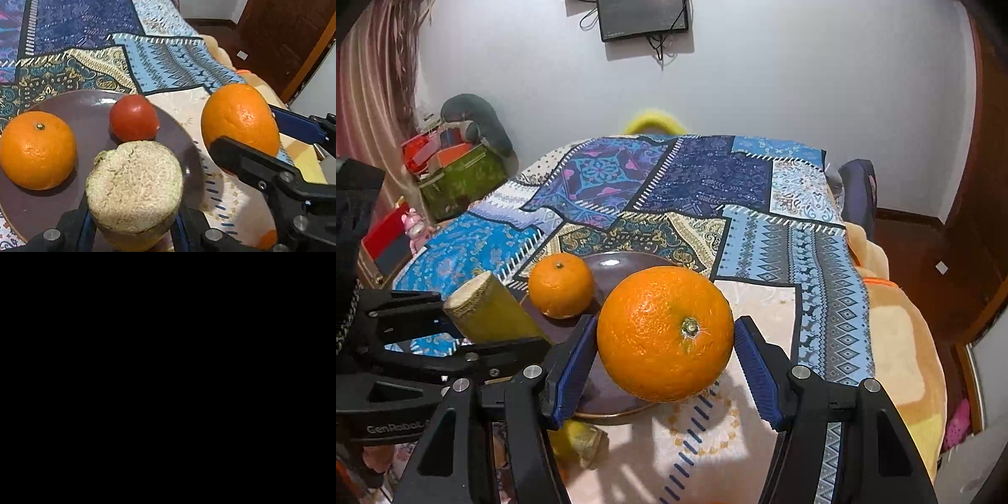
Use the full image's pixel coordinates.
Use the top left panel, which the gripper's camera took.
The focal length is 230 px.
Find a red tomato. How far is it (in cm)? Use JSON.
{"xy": [134, 118], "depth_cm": 21.4}
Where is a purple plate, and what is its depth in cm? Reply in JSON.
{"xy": [44, 206], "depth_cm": 17.6}
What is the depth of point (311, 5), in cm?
116.5
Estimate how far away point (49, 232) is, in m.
0.076
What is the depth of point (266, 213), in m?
0.219
